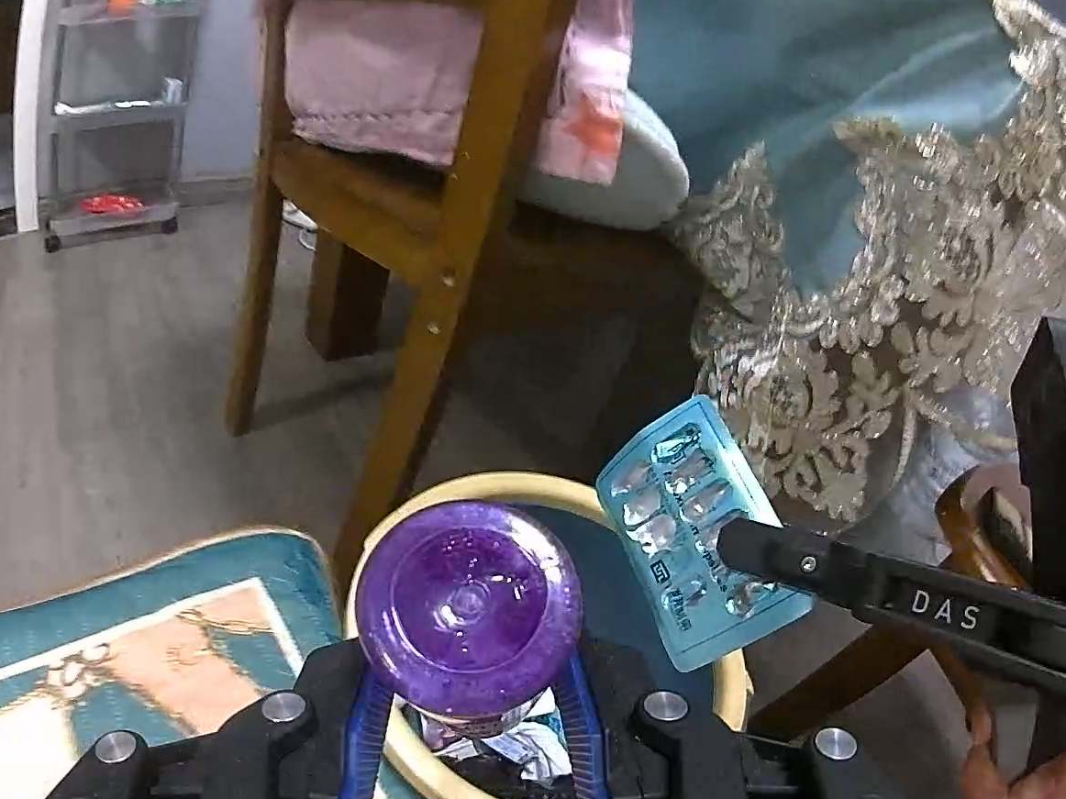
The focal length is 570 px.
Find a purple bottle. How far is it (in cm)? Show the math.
Location: (470, 604)
Endpoints: (402, 697), (534, 521)
Size in the image = sqrt((534 - 402)**2 + (697 - 521)**2) = 220 px
Physical size ~ 3.6 cm
Depth = focal length * physical size / size in the image = 570 * 3.6 / 220 = 9.3 cm
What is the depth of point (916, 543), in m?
1.054
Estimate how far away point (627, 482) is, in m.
0.229
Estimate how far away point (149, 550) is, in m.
0.566
